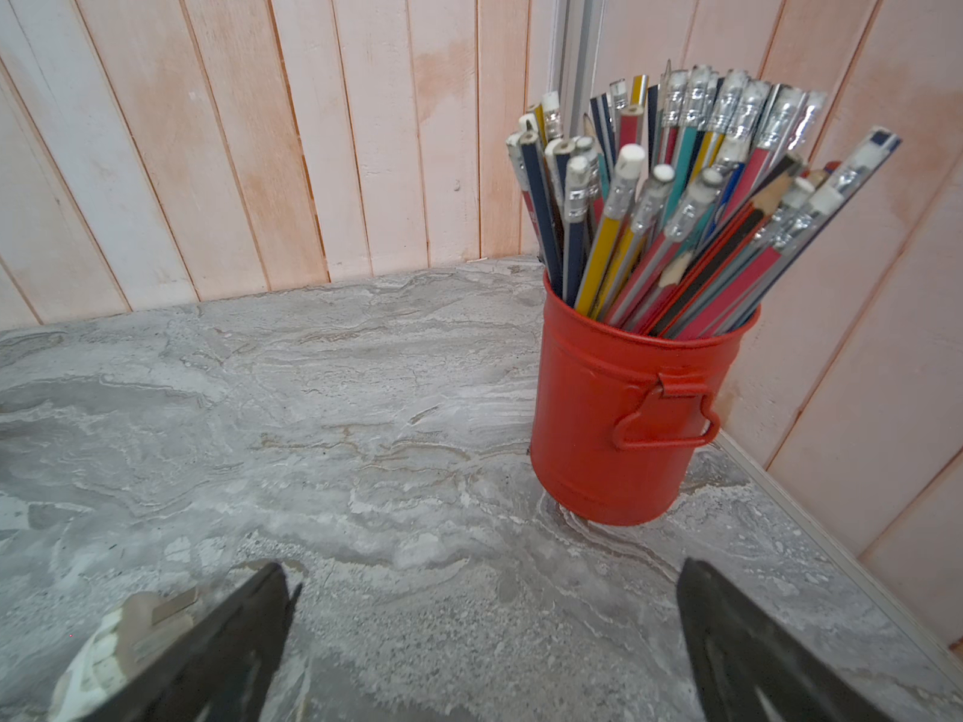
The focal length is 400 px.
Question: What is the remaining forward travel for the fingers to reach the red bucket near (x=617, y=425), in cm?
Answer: approximately 8.6 cm

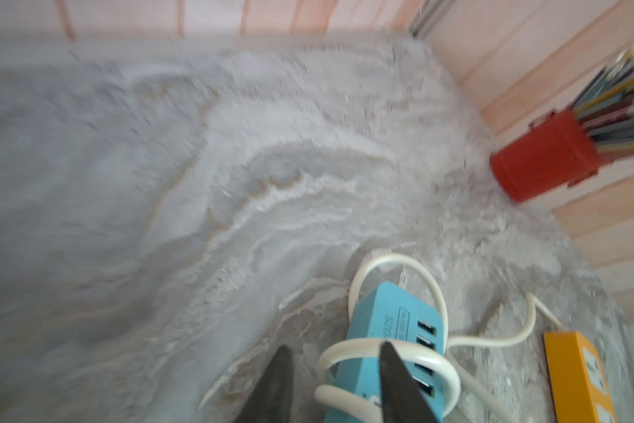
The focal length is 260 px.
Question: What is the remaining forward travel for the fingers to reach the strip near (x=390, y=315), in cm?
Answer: approximately 4.2 cm

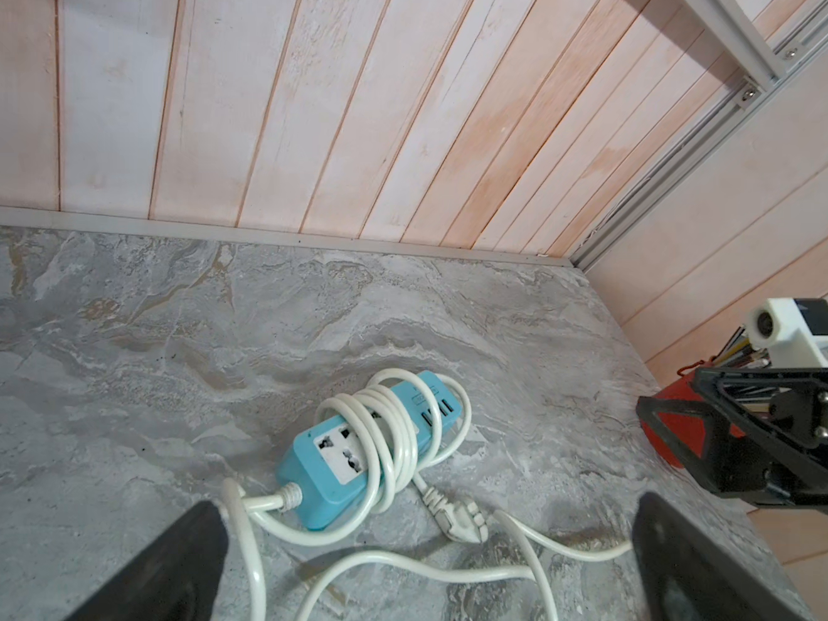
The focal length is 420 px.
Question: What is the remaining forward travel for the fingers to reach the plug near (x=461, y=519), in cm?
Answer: approximately 16.1 cm

